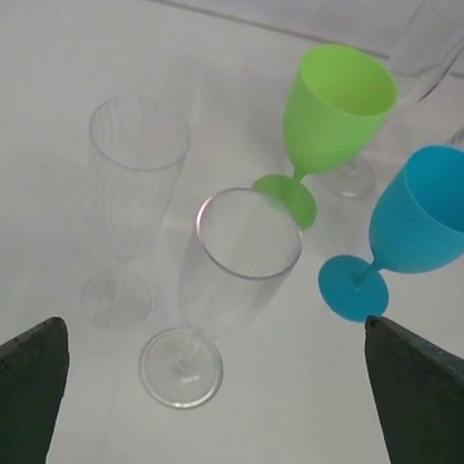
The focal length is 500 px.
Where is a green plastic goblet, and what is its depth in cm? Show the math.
Position in the image: (343, 93)
Edges: (286, 106), (354, 154)
Size in the image = √((354 - 286)² + (154 - 106)²) = 83 px
True size ≈ 6.9 cm
Depth = focal length × true size / size in the image = 500 × 6.9 / 83 = 41.6 cm
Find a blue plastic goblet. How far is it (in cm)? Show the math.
Position in the image: (444, 203)
Edges: (380, 197), (432, 270)
Size in the image = √((432 - 380)² + (270 - 197)²) = 90 px
True size ≈ 6.9 cm
Depth = focal length × true size / size in the image = 500 × 6.9 / 90 = 38.3 cm
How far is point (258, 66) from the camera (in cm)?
64.3
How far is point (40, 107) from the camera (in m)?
0.529
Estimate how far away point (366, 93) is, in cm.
42.4
